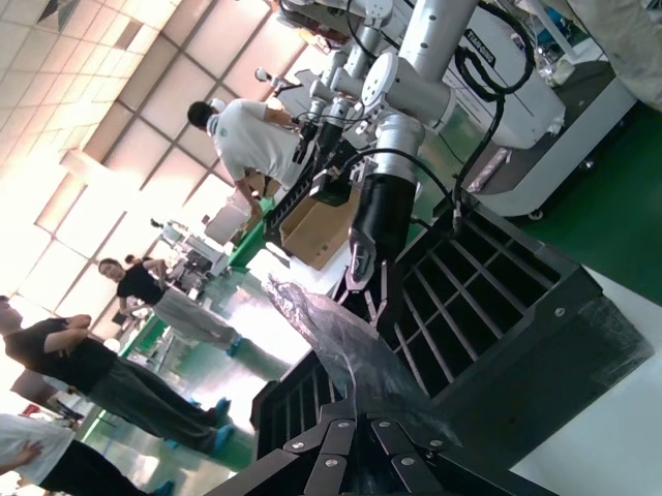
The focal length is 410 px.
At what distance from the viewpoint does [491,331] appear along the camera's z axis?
1.608 feet

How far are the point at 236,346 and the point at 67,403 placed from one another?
2237 millimetres

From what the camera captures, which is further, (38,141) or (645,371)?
(38,141)

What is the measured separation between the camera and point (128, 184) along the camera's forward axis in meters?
6.38

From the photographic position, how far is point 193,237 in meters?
6.32

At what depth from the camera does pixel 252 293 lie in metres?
4.90

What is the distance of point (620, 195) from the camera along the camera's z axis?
1461 mm

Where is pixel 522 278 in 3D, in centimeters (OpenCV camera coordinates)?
(24.4, 4.1, 50.8)

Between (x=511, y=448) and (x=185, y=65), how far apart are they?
691.9cm

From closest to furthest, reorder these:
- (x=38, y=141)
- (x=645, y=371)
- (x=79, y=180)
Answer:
(x=645, y=371)
(x=38, y=141)
(x=79, y=180)

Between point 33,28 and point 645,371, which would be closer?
point 645,371

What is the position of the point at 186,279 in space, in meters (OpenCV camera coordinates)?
(-2.253, 0.529, 6.422)

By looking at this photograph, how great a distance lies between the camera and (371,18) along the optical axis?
1254 mm

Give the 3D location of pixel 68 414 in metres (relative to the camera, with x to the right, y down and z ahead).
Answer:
(-2.987, 1.939, 4.605)

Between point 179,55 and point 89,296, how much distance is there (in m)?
4.11

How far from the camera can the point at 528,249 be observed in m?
0.47

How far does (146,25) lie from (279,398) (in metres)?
6.77

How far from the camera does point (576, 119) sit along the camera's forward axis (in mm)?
1526

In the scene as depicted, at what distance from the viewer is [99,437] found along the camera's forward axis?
5.12 m

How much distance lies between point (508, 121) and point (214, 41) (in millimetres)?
5785

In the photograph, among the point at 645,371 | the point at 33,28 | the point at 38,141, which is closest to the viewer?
the point at 645,371

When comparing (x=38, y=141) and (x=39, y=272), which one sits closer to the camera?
(x=38, y=141)

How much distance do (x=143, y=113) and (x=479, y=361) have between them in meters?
7.02
